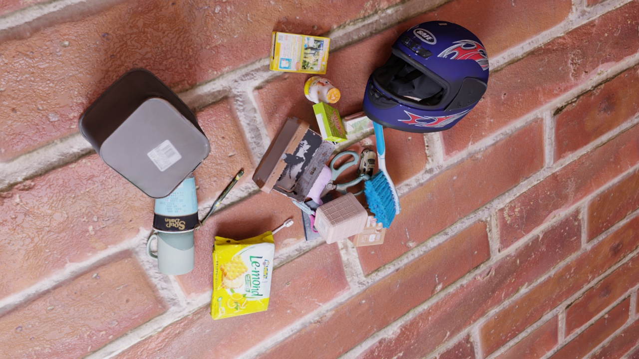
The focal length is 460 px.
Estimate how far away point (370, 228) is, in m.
1.282
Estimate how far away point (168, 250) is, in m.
1.036
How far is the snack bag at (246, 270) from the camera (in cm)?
118.3
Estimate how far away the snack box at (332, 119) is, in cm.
110.8
